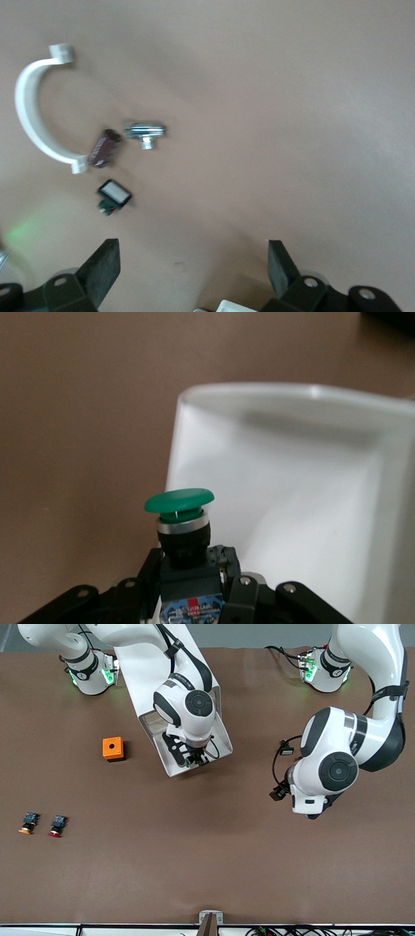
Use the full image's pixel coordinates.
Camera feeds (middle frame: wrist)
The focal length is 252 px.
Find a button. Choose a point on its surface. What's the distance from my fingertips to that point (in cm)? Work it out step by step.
Where the fingertips would meet: pixel (192, 560), depth: about 16.4 cm
Button: pixel (179, 502), depth: about 13.2 cm
Forward = object depth - fingertip depth = 13.2 - 16.4 = -3.2 cm
Right of the fingertips: about -0.4 cm
Down from the fingertips: about -4.2 cm
Distance = sqrt(forward^2 + right^2 + down^2) = sqrt((-3.2)^2 + (-0.4)^2 + (-4.2)^2) = 5.3 cm
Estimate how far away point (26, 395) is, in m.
0.249
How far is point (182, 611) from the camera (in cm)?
12.9
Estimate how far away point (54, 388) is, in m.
0.251
